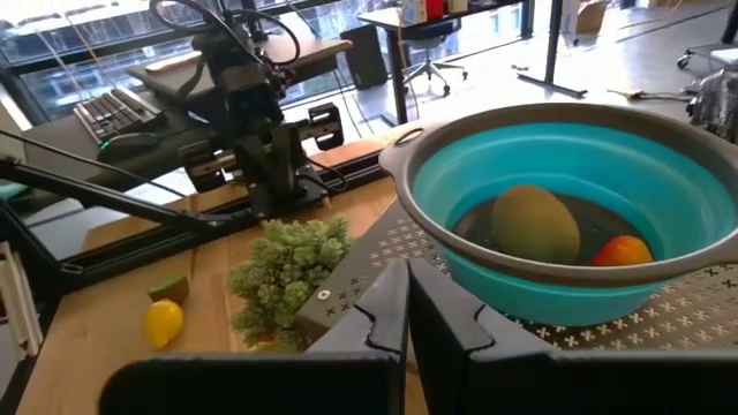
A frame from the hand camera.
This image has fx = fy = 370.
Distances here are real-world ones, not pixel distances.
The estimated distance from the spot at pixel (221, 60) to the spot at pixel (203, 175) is 130 millimetres.
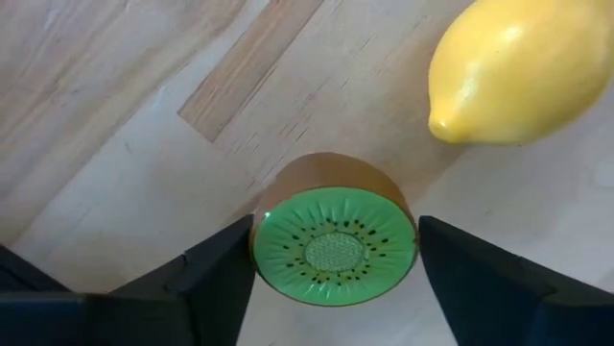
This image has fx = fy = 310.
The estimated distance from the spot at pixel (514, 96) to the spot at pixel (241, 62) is 90 millimetres.
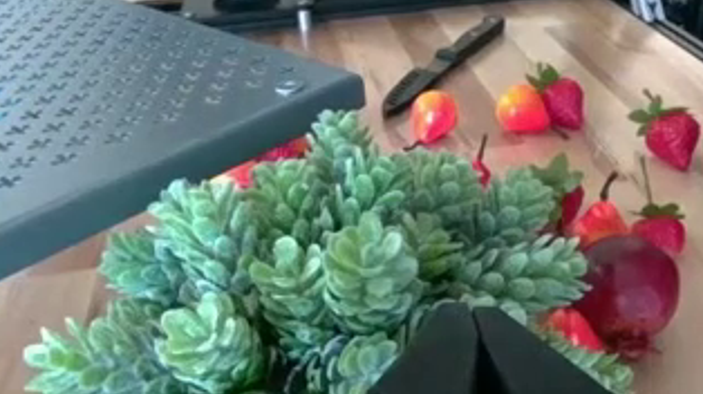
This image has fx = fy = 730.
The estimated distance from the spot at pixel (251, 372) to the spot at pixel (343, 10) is 687 millimetres.
